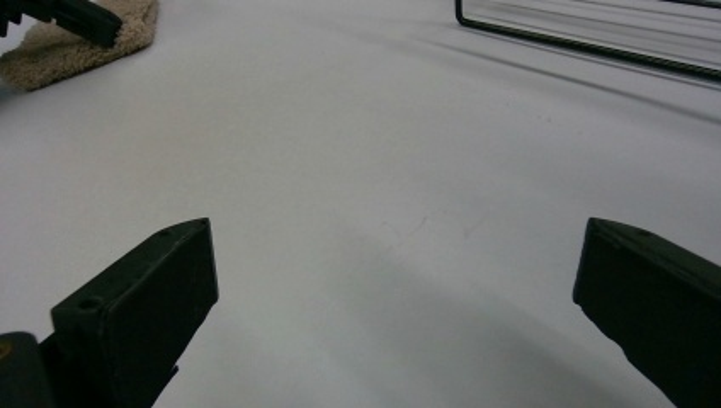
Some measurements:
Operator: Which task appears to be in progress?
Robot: Possibly handling a towel-like item
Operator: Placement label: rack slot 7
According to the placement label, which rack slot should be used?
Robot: The label specifies rack slot 7.
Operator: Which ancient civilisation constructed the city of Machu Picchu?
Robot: Machu Picchu was constructed by the Inca civilisation.
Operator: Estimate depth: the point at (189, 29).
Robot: 32.8 centimeters
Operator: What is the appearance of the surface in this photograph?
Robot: The surface is smooth, plain and whitish-grey, with a few faint marks.
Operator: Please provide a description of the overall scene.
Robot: Two dark gripper jaws extend into the lower part of the view above a pale, mostly empty surface. A beige, textured cloth-like item lies at the upper left with a black object over it, and part of a black wire rack is visible at the upper right.
